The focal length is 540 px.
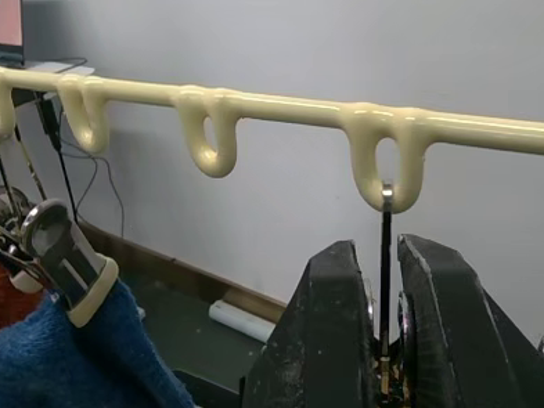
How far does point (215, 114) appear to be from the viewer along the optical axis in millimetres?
130

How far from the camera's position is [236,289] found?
1161 mm

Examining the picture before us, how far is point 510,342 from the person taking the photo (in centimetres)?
6.7

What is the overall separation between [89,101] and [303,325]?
0.341ft

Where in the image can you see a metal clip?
(382, 282)

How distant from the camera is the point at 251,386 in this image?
68mm

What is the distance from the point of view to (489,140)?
9.7 centimetres

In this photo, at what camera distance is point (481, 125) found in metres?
0.097

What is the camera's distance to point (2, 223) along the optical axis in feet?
0.498

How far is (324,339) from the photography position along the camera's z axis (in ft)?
0.226

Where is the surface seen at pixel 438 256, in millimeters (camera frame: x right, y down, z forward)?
(27, 8, 85)

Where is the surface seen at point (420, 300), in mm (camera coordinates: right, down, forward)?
(22, 14, 79)
